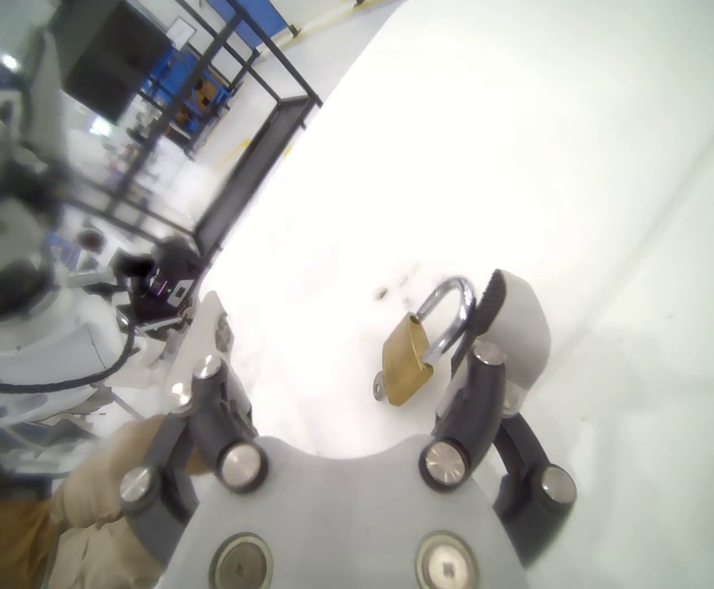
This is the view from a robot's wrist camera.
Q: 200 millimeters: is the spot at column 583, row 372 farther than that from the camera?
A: No
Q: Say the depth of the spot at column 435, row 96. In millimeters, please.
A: 255 millimeters
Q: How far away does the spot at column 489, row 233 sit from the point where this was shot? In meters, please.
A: 0.170 meters
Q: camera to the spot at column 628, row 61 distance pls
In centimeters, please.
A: 15.3 centimeters
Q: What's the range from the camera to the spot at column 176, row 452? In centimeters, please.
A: 6.4 centimeters
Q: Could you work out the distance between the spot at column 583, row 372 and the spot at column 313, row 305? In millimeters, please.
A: 191 millimeters
